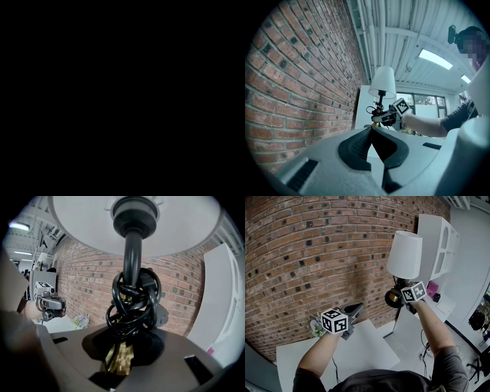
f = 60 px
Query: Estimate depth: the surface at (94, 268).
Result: about 52.6 cm
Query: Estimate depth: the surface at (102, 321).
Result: about 56.2 cm
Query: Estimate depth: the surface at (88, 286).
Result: about 56.5 cm
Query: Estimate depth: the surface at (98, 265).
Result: about 51.0 cm
